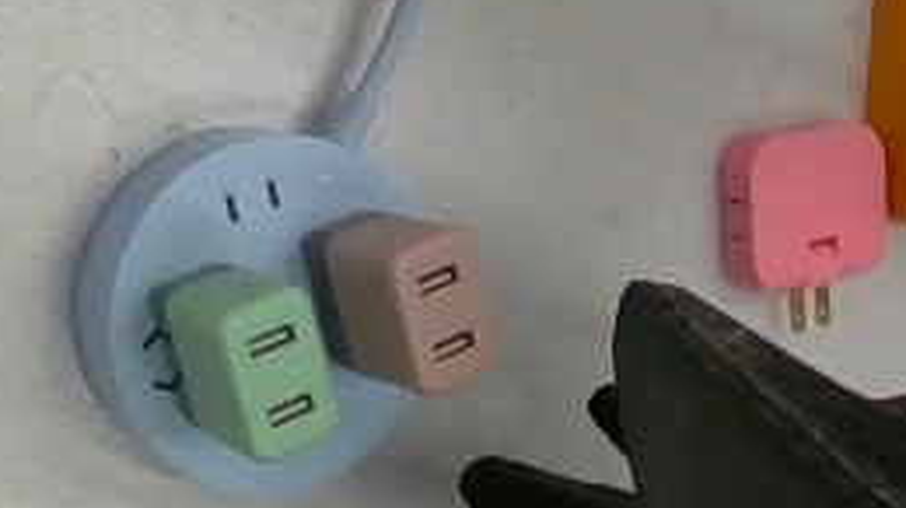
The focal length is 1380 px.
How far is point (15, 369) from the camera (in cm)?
37.8
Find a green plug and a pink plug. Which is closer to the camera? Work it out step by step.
Green plug: pixel (246, 331), depth ~ 32.6 cm
Pink plug: pixel (806, 190), depth ~ 48.0 cm
Compare the depths: 32.6 < 48.0
Closer: green plug
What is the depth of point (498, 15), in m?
0.440
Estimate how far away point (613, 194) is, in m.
0.464
